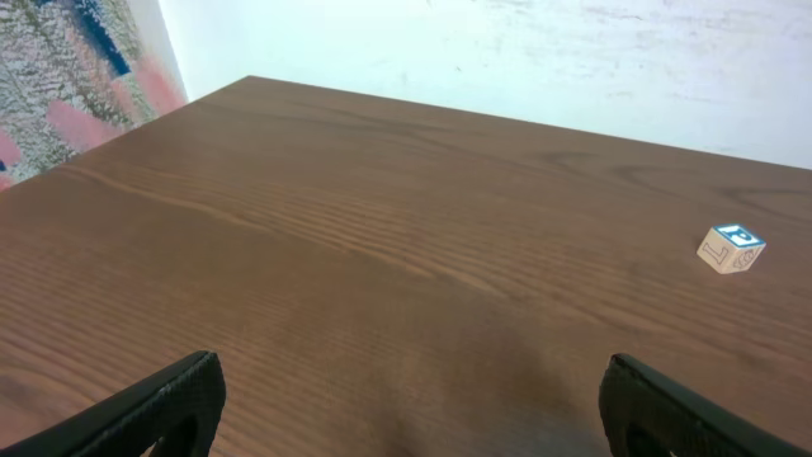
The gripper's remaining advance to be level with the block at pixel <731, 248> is 227mm.
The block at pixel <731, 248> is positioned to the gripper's right.
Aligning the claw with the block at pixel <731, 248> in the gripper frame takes 267mm right and 91mm down.
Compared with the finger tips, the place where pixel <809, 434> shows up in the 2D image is lower.
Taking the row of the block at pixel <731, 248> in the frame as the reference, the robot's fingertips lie below it.
